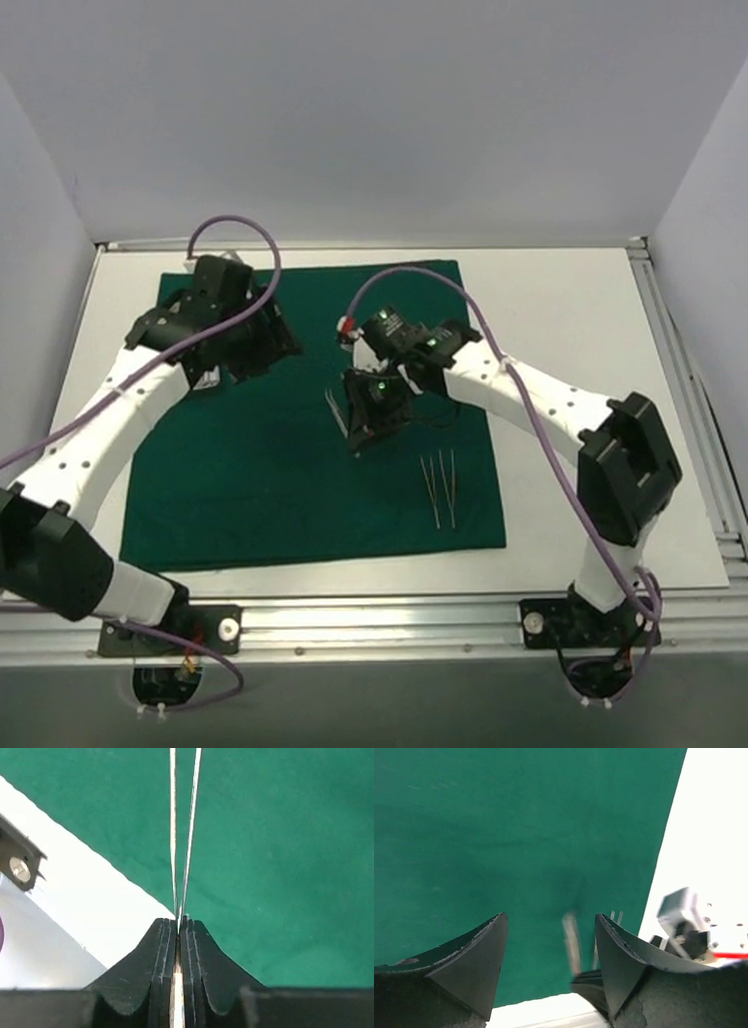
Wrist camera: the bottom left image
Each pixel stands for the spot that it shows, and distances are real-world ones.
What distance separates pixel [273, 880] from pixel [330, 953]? 2.5in.
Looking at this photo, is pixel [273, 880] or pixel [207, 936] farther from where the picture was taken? Pixel [273, 880].
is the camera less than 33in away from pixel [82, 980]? Yes.
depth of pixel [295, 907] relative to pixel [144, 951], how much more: 5.9in.
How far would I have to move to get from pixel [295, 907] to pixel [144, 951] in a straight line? 6.8in.
